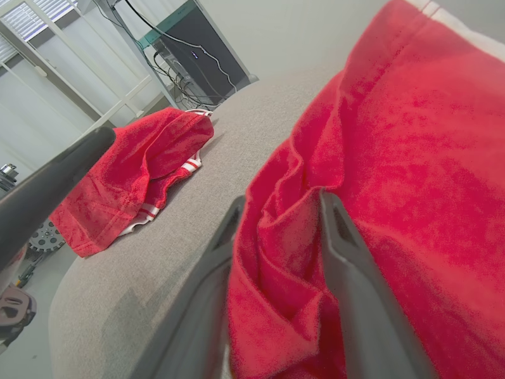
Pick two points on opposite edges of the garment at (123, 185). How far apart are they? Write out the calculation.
Actual span ≈ 23.3 cm
Opposite edges: (70, 247), (189, 111)
Span in pixels = √((189 - 70)² + (247 - 111)²) = 181 px
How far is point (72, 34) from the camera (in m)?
2.42
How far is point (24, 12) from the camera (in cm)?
221.3
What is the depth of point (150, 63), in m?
1.86
